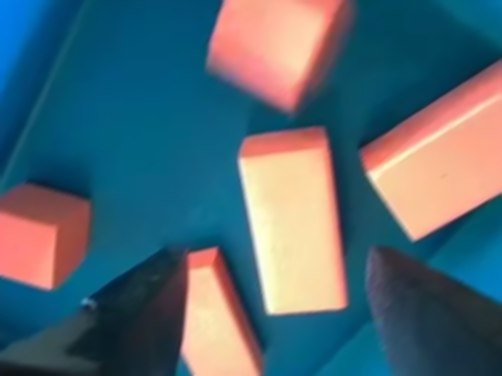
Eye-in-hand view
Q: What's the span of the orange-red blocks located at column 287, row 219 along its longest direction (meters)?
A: 0.065
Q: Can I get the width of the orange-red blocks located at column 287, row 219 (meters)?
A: 0.029
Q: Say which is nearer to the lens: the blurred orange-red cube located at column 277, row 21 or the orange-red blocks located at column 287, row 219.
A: blurred orange-red cube
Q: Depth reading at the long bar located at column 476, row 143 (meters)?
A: 0.145
